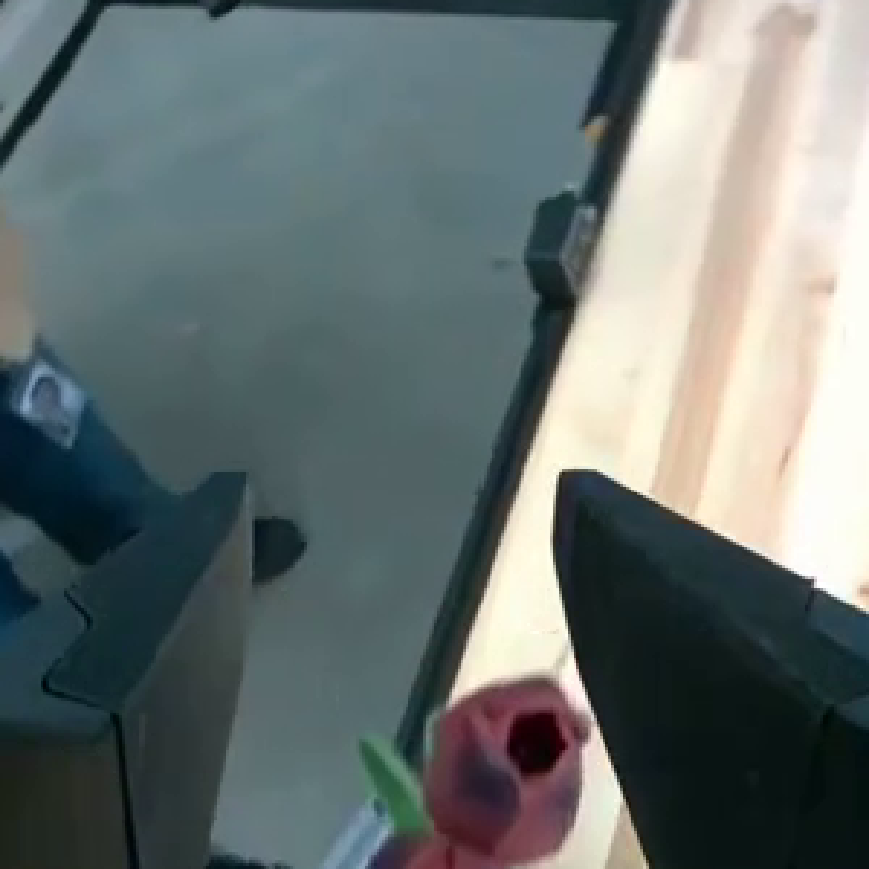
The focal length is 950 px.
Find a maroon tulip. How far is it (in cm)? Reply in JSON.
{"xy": [511, 731], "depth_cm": 19.2}
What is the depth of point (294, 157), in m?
1.95
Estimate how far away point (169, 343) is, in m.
1.82
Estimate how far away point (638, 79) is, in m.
0.66
